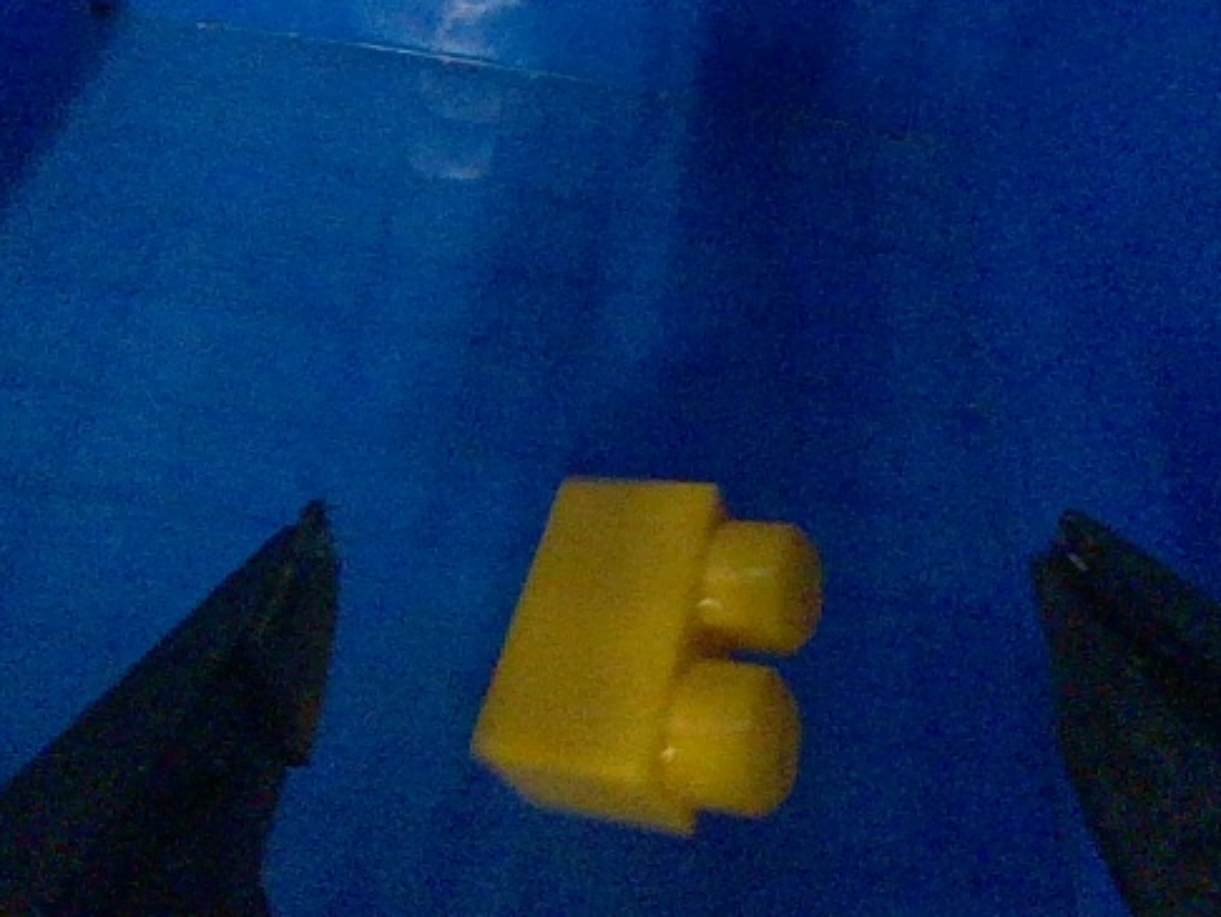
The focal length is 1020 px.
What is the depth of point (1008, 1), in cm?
31.7
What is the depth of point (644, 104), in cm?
33.6
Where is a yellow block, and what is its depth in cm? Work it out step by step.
Pixel: (644, 654)
Edges: (619, 823), (691, 484)
Apparent size = sqrt((691 - 619)^2 + (823 - 484)^2) = 347 px
Physical size ≈ 7.0 cm
Distance = focal length * physical size / apparent size = 1020 * 7.0 / 347 = 20.6 cm
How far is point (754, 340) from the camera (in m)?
0.294
